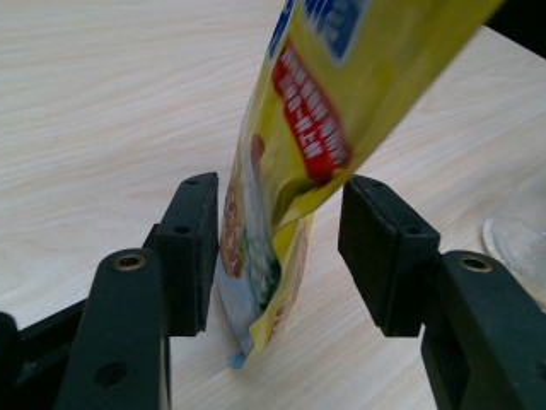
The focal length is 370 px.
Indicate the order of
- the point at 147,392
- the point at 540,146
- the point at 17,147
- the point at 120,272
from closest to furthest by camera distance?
the point at 147,392 → the point at 120,272 → the point at 17,147 → the point at 540,146

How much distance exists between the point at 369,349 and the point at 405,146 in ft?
0.579

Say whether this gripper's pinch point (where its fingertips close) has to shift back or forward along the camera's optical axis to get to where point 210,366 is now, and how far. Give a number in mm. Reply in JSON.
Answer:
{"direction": "forward", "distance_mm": 46}

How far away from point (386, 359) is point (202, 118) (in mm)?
191

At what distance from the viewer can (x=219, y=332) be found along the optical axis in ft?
0.553

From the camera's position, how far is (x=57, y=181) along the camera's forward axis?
7.86 inches

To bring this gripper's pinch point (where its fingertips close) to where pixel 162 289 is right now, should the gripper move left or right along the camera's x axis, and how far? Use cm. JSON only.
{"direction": "left", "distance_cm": 2.6}

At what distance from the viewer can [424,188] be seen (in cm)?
27.1

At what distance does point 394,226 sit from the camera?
0.266 ft

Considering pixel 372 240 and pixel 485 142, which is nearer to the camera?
pixel 372 240

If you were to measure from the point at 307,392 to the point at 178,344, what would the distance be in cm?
6.0

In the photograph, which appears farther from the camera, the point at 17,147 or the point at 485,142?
the point at 485,142

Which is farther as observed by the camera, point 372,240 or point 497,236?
point 497,236

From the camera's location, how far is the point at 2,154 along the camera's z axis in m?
0.202

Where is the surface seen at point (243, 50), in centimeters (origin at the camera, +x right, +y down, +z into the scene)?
(-2.8, -14.2, 34.0)

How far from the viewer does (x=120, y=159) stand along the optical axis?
22.1 cm

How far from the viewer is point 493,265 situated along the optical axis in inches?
2.91

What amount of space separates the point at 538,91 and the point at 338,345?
421mm

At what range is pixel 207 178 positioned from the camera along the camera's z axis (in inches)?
4.20

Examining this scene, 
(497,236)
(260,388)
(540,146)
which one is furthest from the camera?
(540,146)

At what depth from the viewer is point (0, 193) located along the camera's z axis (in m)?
0.186

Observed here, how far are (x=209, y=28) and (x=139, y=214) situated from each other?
233 mm

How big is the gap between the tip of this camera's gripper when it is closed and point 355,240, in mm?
22

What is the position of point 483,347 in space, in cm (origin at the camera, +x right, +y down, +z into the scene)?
(3.1, 2.1, 5.6)

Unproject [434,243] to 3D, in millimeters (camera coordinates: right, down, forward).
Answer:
(33, 8, 78)

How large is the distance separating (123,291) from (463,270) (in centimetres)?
6.3

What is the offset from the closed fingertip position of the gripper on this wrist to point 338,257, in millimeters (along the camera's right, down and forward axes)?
(32, 28, 101)
